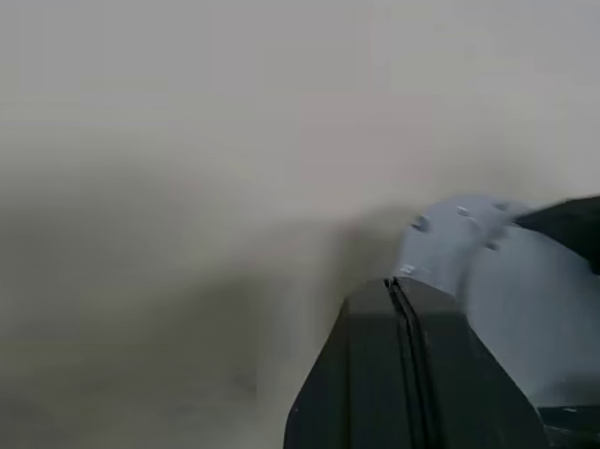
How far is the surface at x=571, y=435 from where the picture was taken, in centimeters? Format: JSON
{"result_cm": 10.6}
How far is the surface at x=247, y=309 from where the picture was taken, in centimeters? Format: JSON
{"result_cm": 15.9}
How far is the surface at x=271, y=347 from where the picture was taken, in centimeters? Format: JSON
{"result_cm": 15.5}
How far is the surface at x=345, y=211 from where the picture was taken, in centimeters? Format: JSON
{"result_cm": 19.8}
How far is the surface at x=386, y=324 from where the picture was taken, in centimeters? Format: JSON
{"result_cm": 7.3}
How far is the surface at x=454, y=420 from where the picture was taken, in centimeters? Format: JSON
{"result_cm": 5.8}
